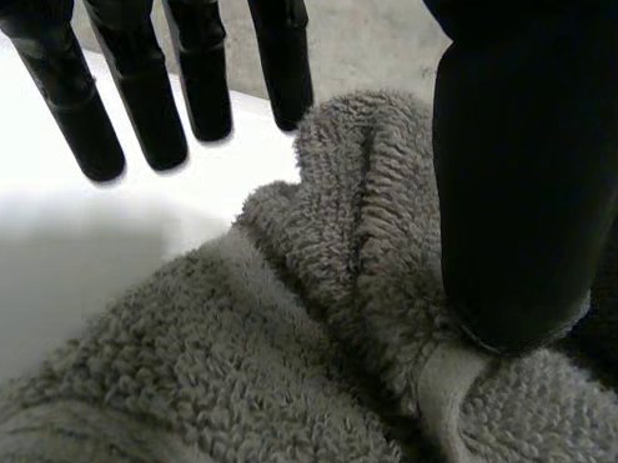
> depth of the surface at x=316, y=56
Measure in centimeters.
About 70.0cm
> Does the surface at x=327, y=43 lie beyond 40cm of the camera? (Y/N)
Y
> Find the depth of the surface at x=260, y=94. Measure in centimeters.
About 69.2cm
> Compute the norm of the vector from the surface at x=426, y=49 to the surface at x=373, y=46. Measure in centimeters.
About 8.7cm
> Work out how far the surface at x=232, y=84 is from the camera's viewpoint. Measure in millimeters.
About 677mm
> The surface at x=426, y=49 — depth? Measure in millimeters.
About 750mm
